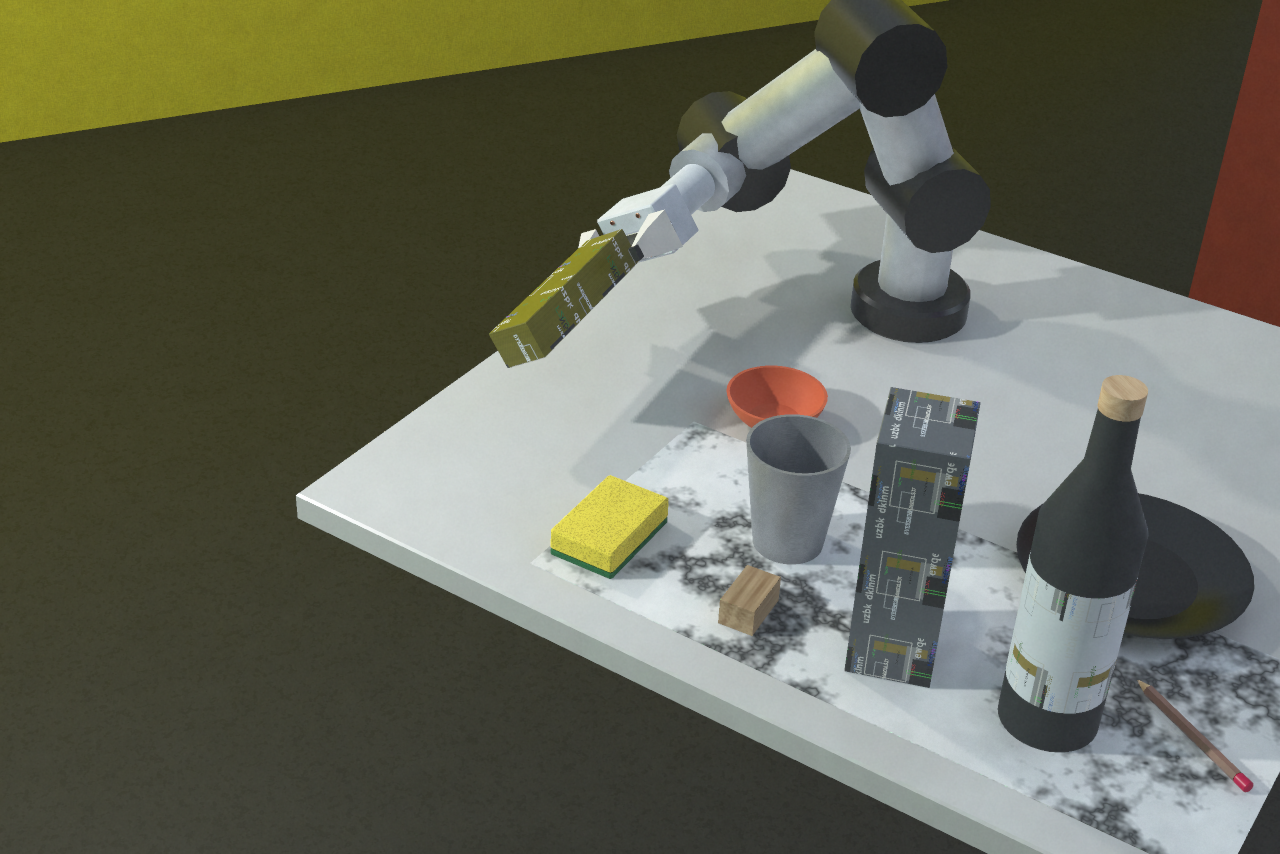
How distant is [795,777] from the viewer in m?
2.503

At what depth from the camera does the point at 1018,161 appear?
410.9 cm

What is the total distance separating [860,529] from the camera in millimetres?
1539

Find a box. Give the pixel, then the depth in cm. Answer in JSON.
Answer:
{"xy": [910, 534], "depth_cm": 130.2}

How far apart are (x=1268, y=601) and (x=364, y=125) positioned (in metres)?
3.007

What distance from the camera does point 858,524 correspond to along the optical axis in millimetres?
1544

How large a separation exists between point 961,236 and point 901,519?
1.713 feet

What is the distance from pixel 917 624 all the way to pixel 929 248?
508 millimetres

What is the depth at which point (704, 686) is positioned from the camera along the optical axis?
1.373m

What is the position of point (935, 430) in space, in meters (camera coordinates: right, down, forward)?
(0.211, 0.002, 1.279)

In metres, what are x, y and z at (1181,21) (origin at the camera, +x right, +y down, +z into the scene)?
(1.464, -1.096, 4.841)

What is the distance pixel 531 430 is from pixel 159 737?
3.726 ft

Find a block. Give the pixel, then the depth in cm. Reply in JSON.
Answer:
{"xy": [749, 600], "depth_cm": 141.8}

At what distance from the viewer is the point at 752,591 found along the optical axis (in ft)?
4.682

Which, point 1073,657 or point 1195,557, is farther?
point 1195,557

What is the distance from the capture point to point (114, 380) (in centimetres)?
324.0

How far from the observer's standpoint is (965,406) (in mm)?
1306

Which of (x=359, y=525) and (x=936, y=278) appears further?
(x=936, y=278)

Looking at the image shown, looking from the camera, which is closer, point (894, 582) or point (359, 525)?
point (894, 582)
